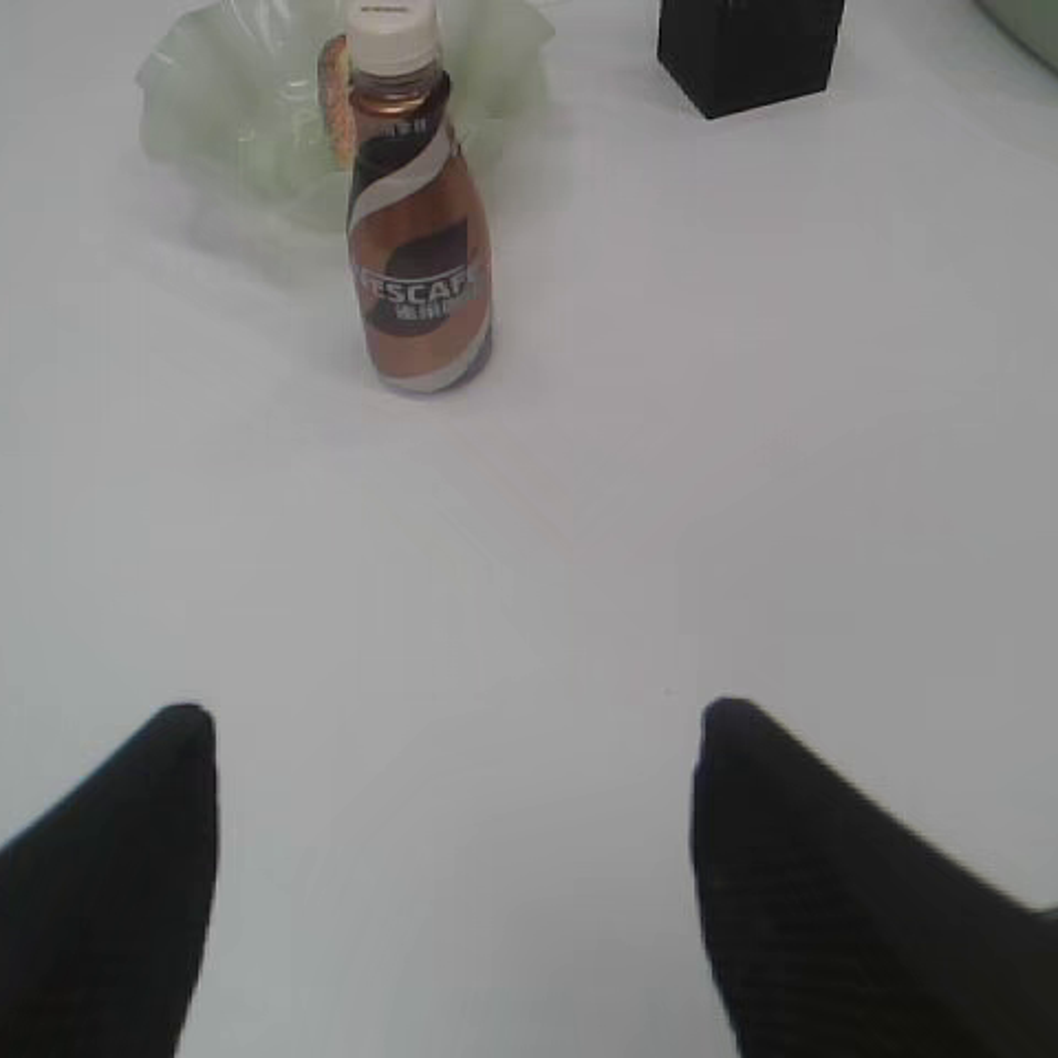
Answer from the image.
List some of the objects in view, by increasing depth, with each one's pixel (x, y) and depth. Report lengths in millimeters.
1. brown coffee bottle: [417, 219]; 417 mm
2. black box: [730, 56]; 572 mm
3. pale green bowl: [232, 91]; 616 mm

